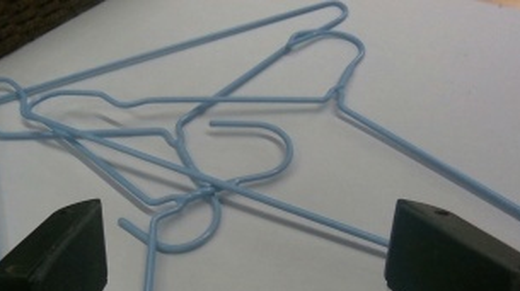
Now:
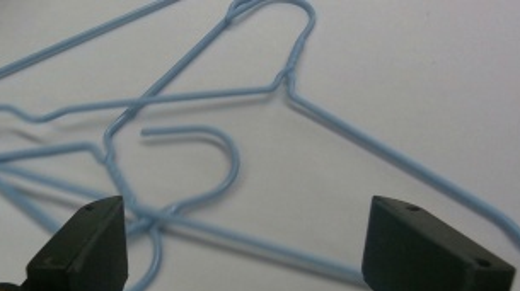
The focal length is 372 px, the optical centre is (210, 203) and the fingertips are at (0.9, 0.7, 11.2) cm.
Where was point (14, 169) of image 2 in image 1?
[96, 143]
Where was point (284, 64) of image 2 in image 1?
[336, 82]
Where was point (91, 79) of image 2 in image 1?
[169, 81]
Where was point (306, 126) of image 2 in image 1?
[352, 132]
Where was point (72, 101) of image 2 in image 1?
[153, 94]
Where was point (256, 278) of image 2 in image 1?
[302, 245]
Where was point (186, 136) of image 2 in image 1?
[247, 130]
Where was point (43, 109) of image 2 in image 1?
[128, 98]
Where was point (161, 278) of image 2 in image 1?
[217, 237]
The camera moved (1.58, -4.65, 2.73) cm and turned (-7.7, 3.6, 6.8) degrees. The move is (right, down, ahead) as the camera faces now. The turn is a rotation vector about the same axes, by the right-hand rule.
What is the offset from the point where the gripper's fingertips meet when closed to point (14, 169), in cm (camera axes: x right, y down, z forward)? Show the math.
Match in image 1: (96, 143)
Lens distortion: small
Corrected for the turn = (96, 143) rotated by (7.7, -3.6, -6.8) degrees = (56, 105)
Parallax in y = 105 - 169 = -64 px
Pixels from centre = 105 - 203 = -98 px
Depth = (focal length × move down - pixels from centre × move ahead) / parallax = (372 × (-4.65) - (-98) × 2.73) / (-64) = (-1729.8 - (-267.54)) / (-64) = -1462.26 / (-64) = 22.8 cm
Right of the camera = (x - centre x) × depth / focal length = (14 - 210) × 22.8 / 372 = -12.0 cm
Down from the camera = (y - centre y) × depth / focal length = (169 - 203) × 22.8 / 372 = -2.1 cm
From the fingertips = (right, down, depth) - fingertips = (-12.0, -2.1, 22.8) - (0.9, 0.7, 11.2) = (-12.9, -2.8, 11.6) cm
Between the fingers? no
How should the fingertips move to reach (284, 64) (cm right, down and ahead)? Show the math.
Match in image 1: (336, 82)
Lens distortion: small
Corrected for the turn = (336, 82) rotated by (7.7, -3.6, -6.8) degrees = (298, 13)
Parallax in y = 13 - 64 = -51 px
Pixels from centre = 13 - 203 = -190 px
Depth = (focal length × move down - pixels from centre × move ahead) / parallax = (372 × (-4.65) - (-190) × 2.73) / (-51) = (-1729.8 - (-518.7)) / (-51) = -1211.1 / (-51) = 23.7 cm
Right of the camera = (x - centre x) × depth / focal length = (284 - 210) × 23.7 / 372 = 4.7 cm
Down from the camera = (y - centre y) × depth / focal length = (64 - 203) × 23.7 / 372 = -8.9 cm
From the fingertips = (right, down, depth) - fingertips = (4.7, -8.9, 23.7) - (0.9, 0.7, 11.2) = (3.8, -9.6, 12.5) cm
Between the fingers? no
